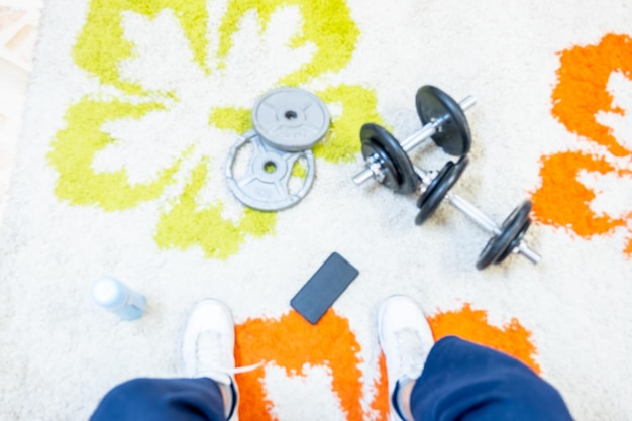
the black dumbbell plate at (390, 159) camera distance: 1.37 metres
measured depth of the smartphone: 1.45 metres
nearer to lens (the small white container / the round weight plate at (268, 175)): The small white container
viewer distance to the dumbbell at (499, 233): 1.37 metres
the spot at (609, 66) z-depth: 1.67 metres
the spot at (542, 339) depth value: 1.44 metres
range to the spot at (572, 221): 1.53 metres
